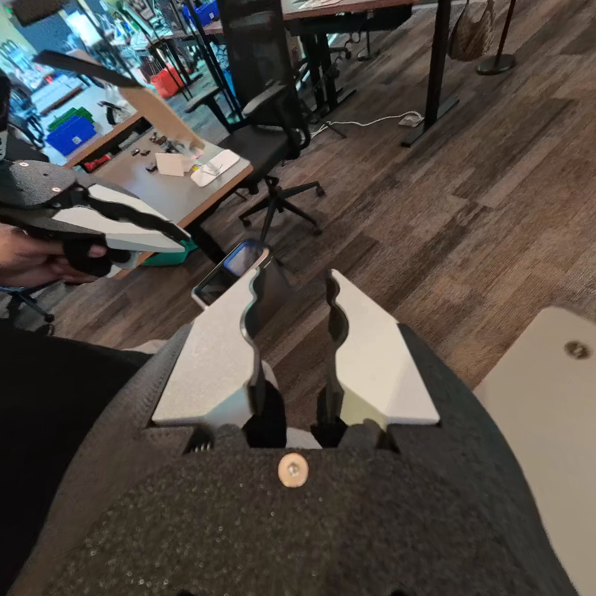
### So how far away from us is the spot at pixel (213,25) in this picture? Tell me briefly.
Along the camera's viewing axis, the spot at pixel (213,25) is 245.4 cm out.

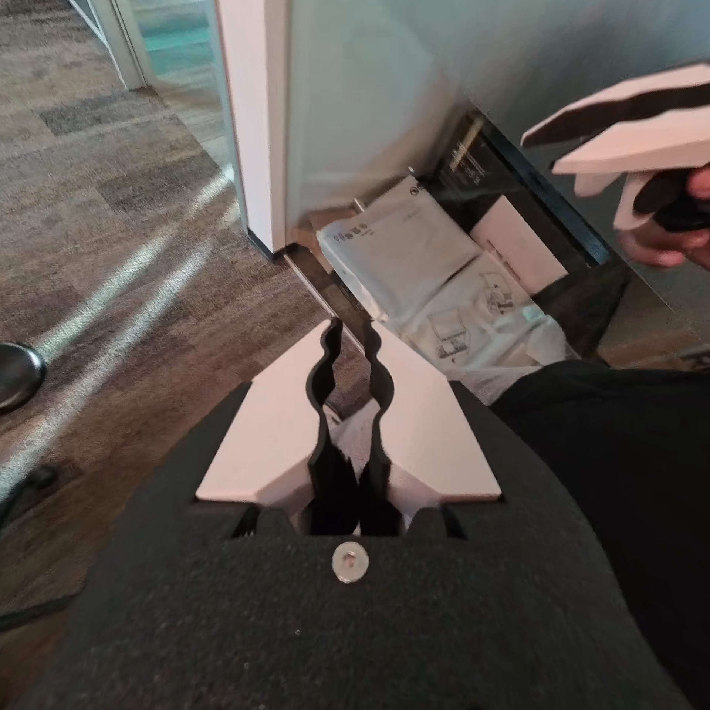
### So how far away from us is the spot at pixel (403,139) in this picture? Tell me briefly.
Along the camera's viewing axis, the spot at pixel (403,139) is 122.5 cm out.

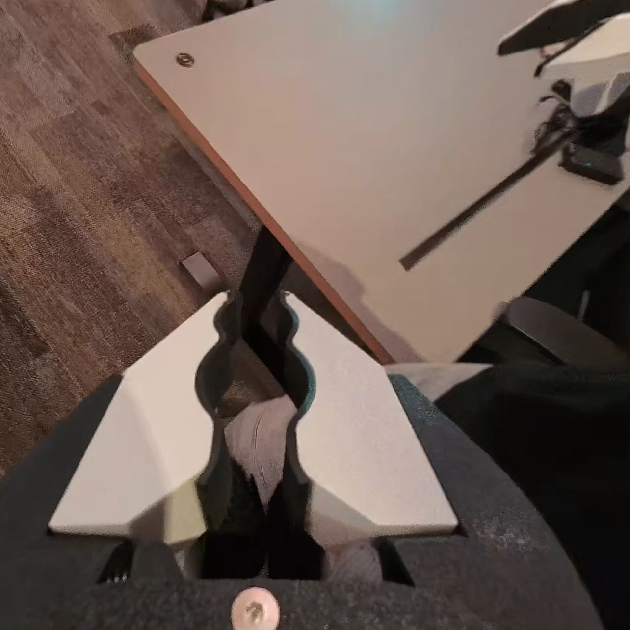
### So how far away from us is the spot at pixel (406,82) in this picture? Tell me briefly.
Along the camera's viewing axis, the spot at pixel (406,82) is 89.0 cm out.

